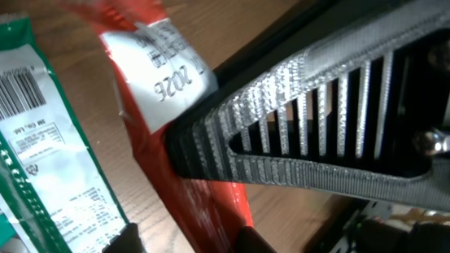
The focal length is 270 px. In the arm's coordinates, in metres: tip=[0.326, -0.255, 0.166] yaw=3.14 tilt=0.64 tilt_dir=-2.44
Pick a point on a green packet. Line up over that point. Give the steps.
Green packet: pixel (29, 218)
Spot straight below the gripper: (190, 240)
Gap right in the picture ≈ -0.056 m
Gap up in the picture ≈ -0.030 m (measured parallel to the ground, though from here the point appears above the landing spot)
Picture right, in the arm's axes = (cos(yaw), sin(yaw)) = (cos(3.14), sin(3.14)) = (-1.000, 0.002)
Picture up, in the arm's axes = (-sin(yaw), cos(yaw)) = (-0.002, -1.000)
Move = gap right × picture right + gap up × picture up = -0.056 × (-1.000, 0.002) + (-0.030) × (-0.002, -1.000) = (0.056, 0.030) m
Goal = tip + move = (0.326, -0.255) + (0.056, 0.030) = (0.382, -0.225) m
Distance to move = √(0.056² + 0.030²) = 0.064 m
Lined up already (within 0.02 m)? 0.064 ≥ 0.02, so no
